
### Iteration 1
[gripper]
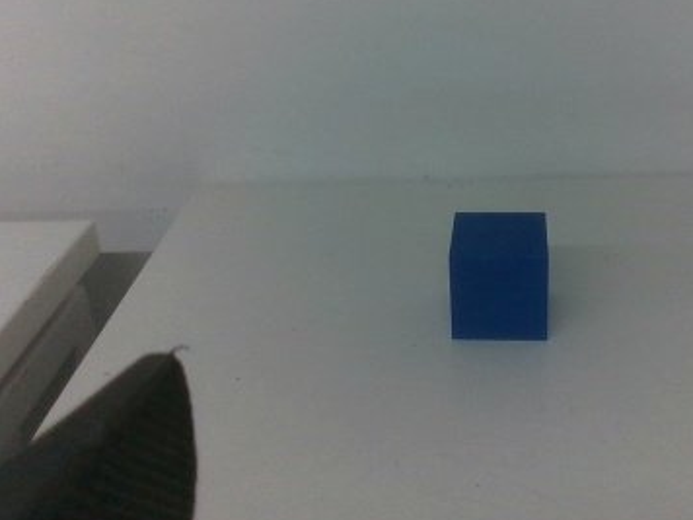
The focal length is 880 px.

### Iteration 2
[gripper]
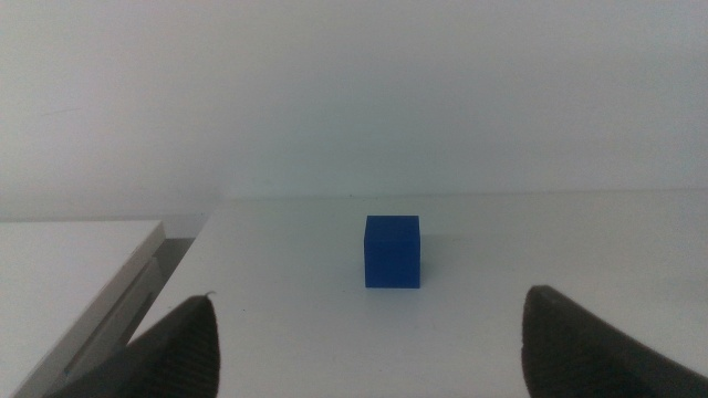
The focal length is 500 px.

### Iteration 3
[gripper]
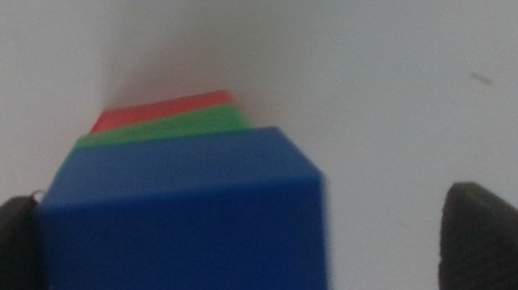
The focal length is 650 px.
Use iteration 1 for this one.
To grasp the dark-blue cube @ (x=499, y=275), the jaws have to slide right.
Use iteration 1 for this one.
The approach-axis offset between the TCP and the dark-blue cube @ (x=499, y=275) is 29.1 centimetres.
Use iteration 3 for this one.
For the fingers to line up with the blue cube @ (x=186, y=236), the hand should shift 1.1 centimetres left.
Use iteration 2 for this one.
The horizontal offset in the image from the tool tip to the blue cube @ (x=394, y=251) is 3.2 centimetres right.
